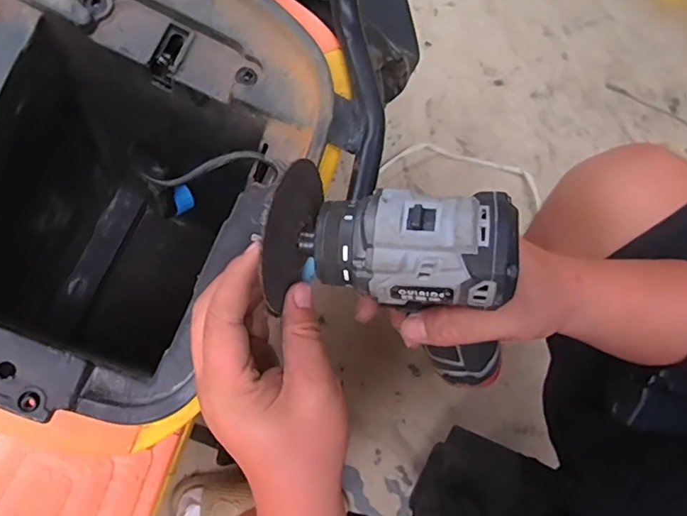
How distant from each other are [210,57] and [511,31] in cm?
91.4

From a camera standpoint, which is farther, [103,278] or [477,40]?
[477,40]

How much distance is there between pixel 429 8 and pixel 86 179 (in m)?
0.851

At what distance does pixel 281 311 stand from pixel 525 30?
1.035m

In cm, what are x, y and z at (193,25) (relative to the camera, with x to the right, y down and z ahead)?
(-10.2, -15.9, 34.0)

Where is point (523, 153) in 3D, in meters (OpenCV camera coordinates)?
(0.351, -0.203, 0.999)

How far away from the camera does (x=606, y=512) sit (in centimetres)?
45.0

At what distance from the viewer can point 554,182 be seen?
0.993 metres

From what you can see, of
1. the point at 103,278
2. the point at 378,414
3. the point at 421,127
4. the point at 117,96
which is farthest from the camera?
the point at 421,127

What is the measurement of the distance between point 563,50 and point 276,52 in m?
0.937

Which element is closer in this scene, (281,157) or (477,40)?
(281,157)

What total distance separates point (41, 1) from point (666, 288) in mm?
439

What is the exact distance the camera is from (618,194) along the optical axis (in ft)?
1.431

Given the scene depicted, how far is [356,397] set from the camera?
864 mm

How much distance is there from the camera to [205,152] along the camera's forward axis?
43.7 centimetres

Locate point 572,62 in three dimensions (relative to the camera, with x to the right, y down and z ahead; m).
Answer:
(0.476, -0.408, 1.071)

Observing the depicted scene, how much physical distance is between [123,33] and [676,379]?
1.441ft

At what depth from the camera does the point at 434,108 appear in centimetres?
100.6

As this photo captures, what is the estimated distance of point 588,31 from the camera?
1.095m

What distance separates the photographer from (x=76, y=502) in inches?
22.96

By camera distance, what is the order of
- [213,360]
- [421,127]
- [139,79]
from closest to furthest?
[213,360] → [139,79] → [421,127]

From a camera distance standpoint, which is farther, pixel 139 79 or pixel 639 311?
pixel 139 79

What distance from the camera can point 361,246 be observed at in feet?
0.829
